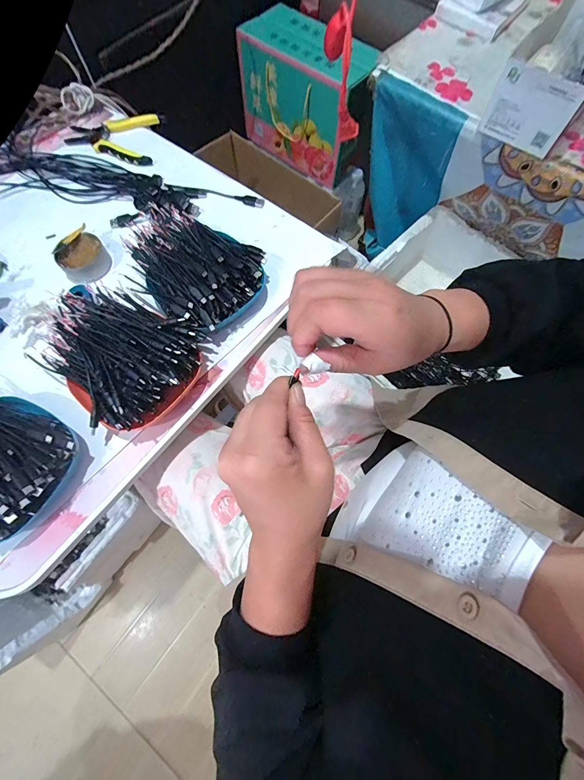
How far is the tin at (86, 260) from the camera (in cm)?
46.8
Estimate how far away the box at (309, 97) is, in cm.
87.0
